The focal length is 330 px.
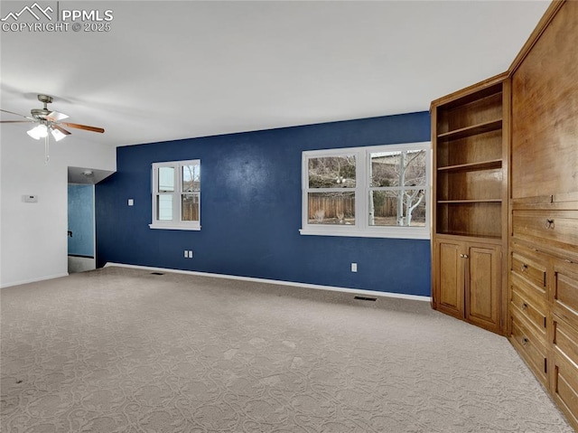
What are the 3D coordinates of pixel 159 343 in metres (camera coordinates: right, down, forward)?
(-1.17, 1.15, 2.97)

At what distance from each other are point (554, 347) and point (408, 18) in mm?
2330

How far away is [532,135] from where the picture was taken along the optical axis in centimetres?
250

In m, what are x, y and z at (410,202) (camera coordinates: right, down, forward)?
(1.67, -0.20, 4.51)

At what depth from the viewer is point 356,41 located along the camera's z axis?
2.51m

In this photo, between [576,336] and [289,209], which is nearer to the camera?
[576,336]

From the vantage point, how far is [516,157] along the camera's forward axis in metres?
2.87

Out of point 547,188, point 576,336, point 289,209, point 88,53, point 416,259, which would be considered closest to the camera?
point 576,336

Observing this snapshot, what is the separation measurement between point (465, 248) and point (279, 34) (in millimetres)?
2750

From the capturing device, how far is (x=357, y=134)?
4.71 metres

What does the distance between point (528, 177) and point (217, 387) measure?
2.82m

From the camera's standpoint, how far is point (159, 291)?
4.81 meters

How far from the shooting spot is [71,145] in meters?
5.92

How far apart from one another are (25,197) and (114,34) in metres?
4.23

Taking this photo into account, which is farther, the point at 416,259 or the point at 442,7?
the point at 416,259

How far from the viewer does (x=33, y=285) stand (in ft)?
16.8

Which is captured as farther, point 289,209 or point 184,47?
point 289,209

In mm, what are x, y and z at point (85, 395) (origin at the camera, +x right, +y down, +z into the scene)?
(-1335, 1172, 2156)

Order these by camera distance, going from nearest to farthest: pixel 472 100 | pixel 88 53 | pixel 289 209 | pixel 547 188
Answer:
pixel 547 188 → pixel 88 53 → pixel 472 100 → pixel 289 209

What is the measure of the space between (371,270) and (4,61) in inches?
179

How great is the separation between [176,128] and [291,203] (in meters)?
2.23

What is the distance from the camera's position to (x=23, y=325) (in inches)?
133

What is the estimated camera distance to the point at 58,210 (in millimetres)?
5727
